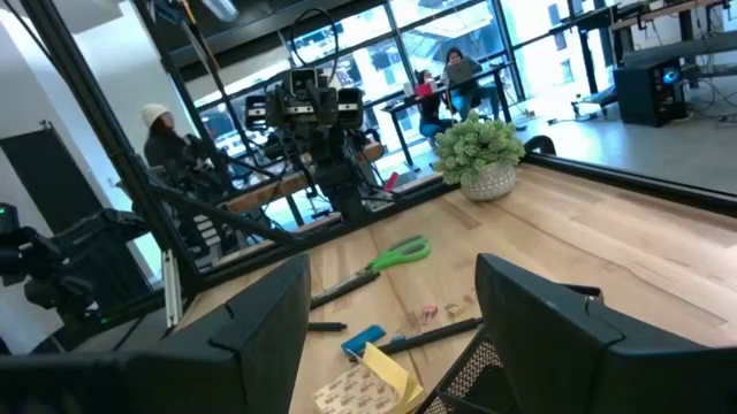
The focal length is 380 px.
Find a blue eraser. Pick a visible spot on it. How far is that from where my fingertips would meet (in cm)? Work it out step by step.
Where the fingertips would meet: at (402, 269), depth ≈ 10.9 cm
Blue eraser: at (354, 345), depth ≈ 40.1 cm
Forward = object depth - fingertip depth = 40.1 - 10.9 = 29.2 cm
Right of the fingertips ≈ -2.3 cm
Down from the fingertips ≈ 13.2 cm
Total distance = sqrt(forward^2 + right^2 + down^2) = sqrt(29.2^2 + (-2.3)^2 + 13.2^2) = 32.1 cm
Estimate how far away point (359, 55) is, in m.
4.236
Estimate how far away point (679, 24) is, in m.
3.226
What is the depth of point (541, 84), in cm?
421.8
